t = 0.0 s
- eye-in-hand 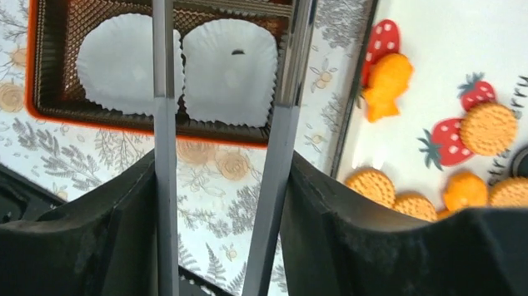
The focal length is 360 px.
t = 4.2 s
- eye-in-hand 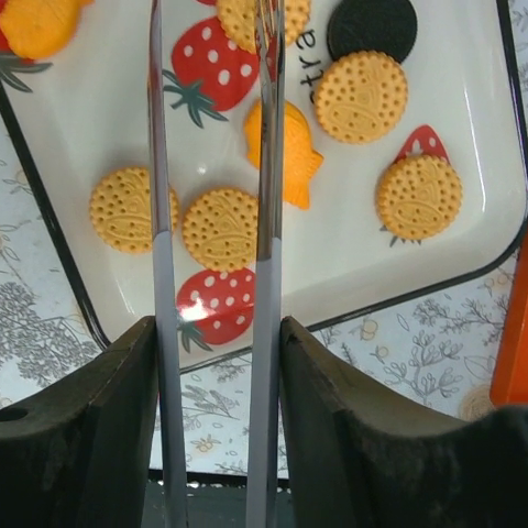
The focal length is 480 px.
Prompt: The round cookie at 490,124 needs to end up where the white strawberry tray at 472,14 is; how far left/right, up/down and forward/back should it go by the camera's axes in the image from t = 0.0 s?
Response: Left: 1.9cm, up: 9.9cm, back: 0.4cm.

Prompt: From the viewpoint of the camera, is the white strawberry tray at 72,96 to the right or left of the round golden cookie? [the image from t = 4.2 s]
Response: Left.

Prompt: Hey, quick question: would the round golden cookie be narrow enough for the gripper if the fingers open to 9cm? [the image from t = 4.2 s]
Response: Yes.

